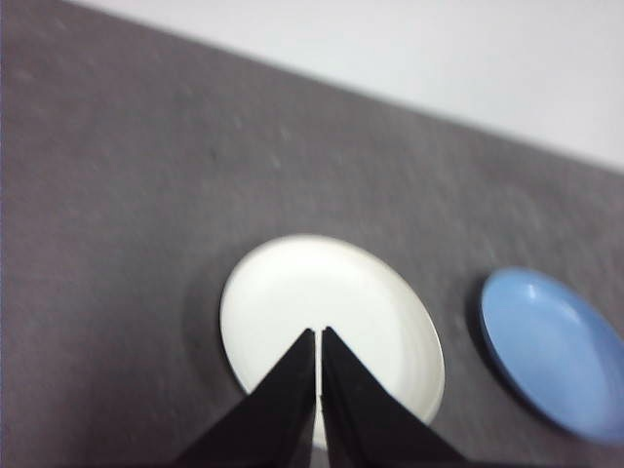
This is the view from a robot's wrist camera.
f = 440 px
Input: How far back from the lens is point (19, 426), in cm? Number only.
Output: 26.7
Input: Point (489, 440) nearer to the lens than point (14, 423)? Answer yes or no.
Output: No
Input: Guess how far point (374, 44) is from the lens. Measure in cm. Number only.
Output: 71.4
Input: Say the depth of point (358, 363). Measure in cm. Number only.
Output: 10.0
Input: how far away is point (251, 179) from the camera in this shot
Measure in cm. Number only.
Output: 50.2
